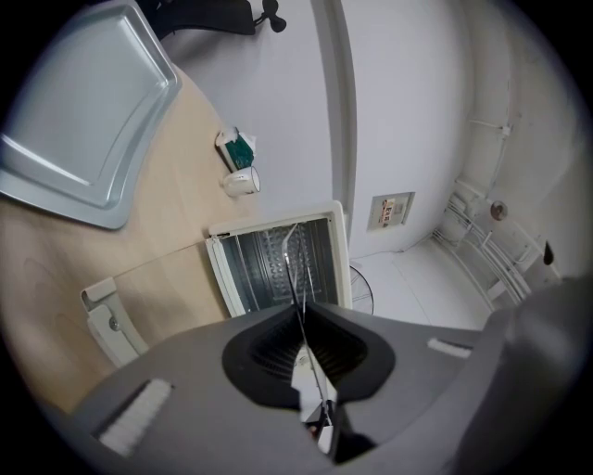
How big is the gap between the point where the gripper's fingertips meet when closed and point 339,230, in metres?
0.161

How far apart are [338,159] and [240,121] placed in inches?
32.27

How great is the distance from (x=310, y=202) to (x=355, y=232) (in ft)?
1.910

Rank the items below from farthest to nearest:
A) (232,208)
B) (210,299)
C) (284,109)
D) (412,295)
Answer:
(412,295) > (284,109) > (232,208) > (210,299)

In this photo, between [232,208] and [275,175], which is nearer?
[232,208]

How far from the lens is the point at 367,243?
158.6 centimetres

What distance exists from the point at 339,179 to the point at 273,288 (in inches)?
42.71

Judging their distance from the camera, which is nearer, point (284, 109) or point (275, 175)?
point (284, 109)

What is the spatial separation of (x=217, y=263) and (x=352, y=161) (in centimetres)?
117.5

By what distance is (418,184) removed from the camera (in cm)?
113.0

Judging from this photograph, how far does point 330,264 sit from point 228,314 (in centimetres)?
24.7

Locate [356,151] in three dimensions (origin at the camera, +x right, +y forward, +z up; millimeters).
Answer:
(432, 916, 647)

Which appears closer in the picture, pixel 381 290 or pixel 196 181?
pixel 196 181

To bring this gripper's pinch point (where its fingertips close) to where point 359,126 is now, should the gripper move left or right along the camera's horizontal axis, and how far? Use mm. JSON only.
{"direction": "right", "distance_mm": 423}

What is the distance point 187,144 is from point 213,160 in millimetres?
104

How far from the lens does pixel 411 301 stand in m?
1.244

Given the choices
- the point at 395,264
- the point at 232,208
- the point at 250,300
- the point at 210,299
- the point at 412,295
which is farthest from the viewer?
the point at 395,264

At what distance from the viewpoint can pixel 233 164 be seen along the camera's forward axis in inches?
14.98

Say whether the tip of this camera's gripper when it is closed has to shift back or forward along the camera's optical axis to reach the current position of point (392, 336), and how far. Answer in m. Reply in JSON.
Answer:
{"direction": "back", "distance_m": 0.059}

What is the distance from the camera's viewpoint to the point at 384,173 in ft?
3.407

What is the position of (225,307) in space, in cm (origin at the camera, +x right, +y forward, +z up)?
(-15.8, 26.4, -15.1)

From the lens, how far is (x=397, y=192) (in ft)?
3.859

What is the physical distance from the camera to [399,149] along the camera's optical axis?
0.905 m

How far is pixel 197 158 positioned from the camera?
0.807 feet

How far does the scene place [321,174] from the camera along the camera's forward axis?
114.1 centimetres

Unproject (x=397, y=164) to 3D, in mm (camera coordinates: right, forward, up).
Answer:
(863, 991, 635)

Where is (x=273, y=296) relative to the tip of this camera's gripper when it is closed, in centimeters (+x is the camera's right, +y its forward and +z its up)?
(-10.7, 41.7, -18.1)
